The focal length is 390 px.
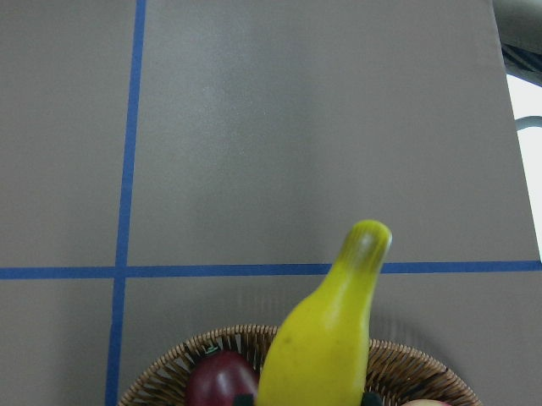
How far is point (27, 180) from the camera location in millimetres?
358

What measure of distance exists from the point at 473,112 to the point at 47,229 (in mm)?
440

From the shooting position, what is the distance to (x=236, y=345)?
313 mm

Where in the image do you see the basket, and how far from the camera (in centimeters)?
[415, 364], 30.8 centimeters

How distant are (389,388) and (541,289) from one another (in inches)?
7.36

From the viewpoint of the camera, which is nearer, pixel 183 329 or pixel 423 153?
pixel 183 329

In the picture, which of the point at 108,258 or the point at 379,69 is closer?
the point at 108,258

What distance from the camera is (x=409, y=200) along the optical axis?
388 millimetres

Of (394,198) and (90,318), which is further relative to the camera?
(394,198)

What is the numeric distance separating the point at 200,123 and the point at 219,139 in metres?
0.025

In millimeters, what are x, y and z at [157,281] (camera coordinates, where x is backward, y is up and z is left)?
(-348, -71, 101)

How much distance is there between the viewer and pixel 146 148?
0.376 meters

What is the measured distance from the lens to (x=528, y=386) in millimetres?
355

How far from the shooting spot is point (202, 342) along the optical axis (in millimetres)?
301

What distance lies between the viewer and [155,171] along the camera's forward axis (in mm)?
371

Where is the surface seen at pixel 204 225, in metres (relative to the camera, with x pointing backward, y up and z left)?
(-0.364, -0.022, 0.062)

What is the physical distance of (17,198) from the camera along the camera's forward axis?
0.354 m

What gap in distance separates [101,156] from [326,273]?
0.239 metres
